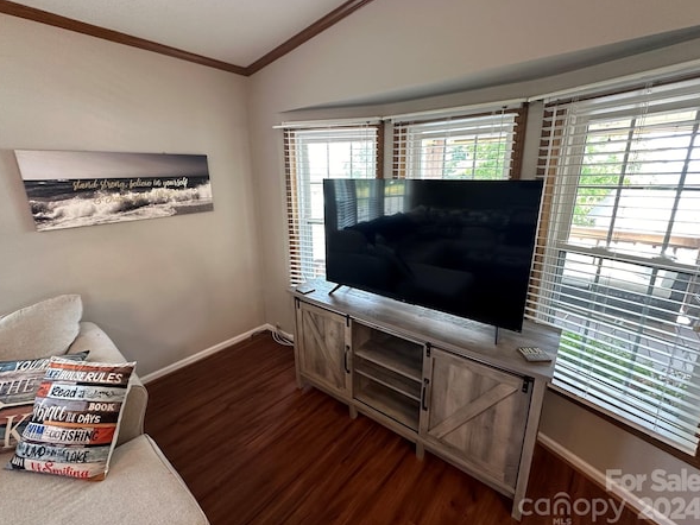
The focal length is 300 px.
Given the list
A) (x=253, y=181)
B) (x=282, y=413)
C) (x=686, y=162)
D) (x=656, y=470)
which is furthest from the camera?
(x=253, y=181)

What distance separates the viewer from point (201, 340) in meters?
2.80

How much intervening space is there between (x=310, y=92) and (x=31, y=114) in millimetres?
1668

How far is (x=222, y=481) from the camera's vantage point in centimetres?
172

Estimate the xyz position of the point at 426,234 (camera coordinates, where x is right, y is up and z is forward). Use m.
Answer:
(0.42, 0.16, 1.70)

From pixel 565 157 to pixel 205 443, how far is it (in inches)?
105

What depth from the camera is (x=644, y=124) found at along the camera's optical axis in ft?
4.39

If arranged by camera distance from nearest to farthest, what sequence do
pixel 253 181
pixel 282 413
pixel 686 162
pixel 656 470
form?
pixel 686 162
pixel 656 470
pixel 282 413
pixel 253 181

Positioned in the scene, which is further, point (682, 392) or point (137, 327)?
point (137, 327)

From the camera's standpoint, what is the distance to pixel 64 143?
72.9 inches

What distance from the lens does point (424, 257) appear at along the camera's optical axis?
1729mm

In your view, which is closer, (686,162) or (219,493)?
(686,162)

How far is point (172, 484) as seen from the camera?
1181mm

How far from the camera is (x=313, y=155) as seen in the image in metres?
2.53

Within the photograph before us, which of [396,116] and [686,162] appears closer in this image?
[686,162]

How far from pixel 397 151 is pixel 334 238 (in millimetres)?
781

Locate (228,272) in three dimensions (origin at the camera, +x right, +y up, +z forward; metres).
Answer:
(-1.16, -0.09, 2.89)

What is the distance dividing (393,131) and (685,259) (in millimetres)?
1684

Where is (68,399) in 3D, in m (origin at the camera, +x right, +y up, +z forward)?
(-1.16, -0.56, 1.26)

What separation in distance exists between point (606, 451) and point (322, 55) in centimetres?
289

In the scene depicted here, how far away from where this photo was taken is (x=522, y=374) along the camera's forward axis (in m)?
1.37

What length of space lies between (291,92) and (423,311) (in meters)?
1.91

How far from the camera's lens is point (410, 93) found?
1833mm
